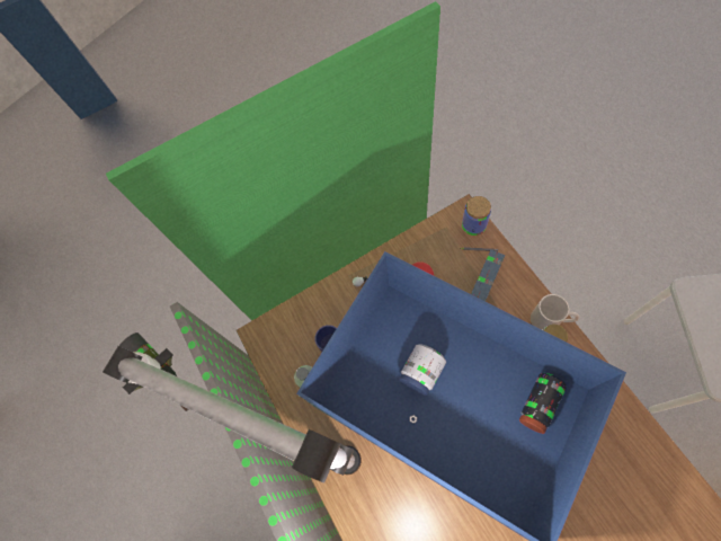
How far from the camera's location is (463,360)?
4.345ft

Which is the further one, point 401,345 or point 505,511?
point 401,345

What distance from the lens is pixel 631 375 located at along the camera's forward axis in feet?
6.934

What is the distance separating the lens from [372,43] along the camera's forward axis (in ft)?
3.661

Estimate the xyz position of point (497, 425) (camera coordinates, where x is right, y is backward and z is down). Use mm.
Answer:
(346, -1254, 392)

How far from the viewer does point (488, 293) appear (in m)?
1.352

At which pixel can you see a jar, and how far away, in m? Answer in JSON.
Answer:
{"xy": [475, 215], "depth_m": 1.359}

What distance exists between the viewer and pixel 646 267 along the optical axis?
2.289m

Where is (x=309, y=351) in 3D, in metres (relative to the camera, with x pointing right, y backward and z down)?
(-0.142, -1.376, 0.224)

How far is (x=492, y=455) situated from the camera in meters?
1.228

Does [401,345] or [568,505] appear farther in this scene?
[401,345]

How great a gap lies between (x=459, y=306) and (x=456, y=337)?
0.438 feet

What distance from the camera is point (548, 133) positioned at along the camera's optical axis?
2616mm

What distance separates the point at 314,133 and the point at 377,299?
1.549ft

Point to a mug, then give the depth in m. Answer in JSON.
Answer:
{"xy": [552, 311], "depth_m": 1.352}

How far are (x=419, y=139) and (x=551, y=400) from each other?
849 millimetres

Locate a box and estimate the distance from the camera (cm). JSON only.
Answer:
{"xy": [488, 275], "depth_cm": 137.2}

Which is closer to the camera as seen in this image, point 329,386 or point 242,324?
point 329,386

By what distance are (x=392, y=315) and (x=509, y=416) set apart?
402 millimetres

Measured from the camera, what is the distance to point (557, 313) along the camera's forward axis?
4.393 feet
